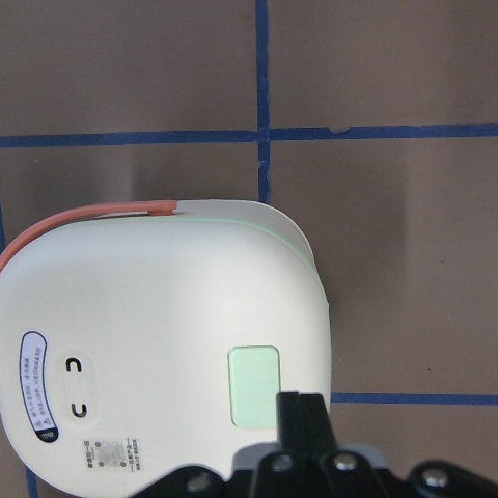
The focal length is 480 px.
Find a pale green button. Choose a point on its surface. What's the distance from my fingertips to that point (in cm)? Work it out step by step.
Where the fingertips would meet: at (299, 422), depth ≈ 16.0 cm
Pale green button: at (253, 363), depth ≈ 24.0 cm
Forward = object depth - fingertip depth = 24.0 - 16.0 = 8.0 cm
Right of the fingertips ≈ -1.7 cm
Down from the fingertips ≈ -0.1 cm
Straight-line distance = √(forward² + right² + down²) = √(8.0² + (-1.7)² + (-0.1)²) = 8.2 cm
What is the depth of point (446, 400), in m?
0.44
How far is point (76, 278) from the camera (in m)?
0.24
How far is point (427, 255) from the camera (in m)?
0.41
